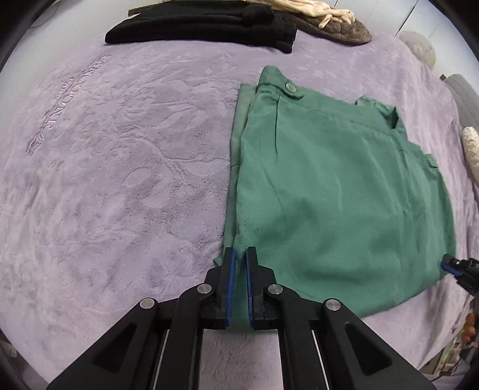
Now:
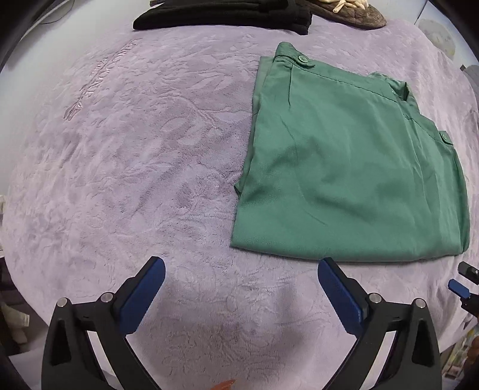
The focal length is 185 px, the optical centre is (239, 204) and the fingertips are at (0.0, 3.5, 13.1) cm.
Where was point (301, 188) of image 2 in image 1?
[291, 263]
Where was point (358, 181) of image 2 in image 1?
[350, 241]
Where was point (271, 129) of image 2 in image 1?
[254, 189]
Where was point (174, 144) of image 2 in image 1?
[139, 206]
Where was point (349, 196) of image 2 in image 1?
[343, 263]
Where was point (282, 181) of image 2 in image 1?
[268, 256]
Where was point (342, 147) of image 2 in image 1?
[334, 201]
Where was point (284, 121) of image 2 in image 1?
[270, 175]
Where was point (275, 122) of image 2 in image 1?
[259, 178]
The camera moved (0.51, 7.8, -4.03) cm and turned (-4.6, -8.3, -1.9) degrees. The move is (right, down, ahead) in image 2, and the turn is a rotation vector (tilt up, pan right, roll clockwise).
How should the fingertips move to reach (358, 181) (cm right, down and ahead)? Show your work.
In image 1: (350, 241)
Lens distortion: too large to triangulate
Estimated depth ≈ 25.1 cm
Right of the camera ≈ 19.0 cm
Down from the camera ≈ -3.6 cm
From the fingertips = (right, down, depth) - fingertips = (19.0, -3.6, 25.1) - (0.0, 3.5, 13.1) = (19.0, -7.1, 12.0) cm
If I closed now, would that point be between the fingertips? no
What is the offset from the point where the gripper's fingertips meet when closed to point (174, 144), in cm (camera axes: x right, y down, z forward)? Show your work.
In image 1: (139, 206)
Lens distortion: too large to triangulate
Estimated depth ≈ 28.1 cm
Right of the camera ≈ -10.6 cm
Down from the camera ≈ -9.7 cm
From the fingertips = (right, down, depth) - fingertips = (-10.6, -9.7, 28.1) - (0.0, 3.5, 13.1) = (-10.6, -13.2, 15.0) cm
If I closed now, would that point be between the fingertips? no
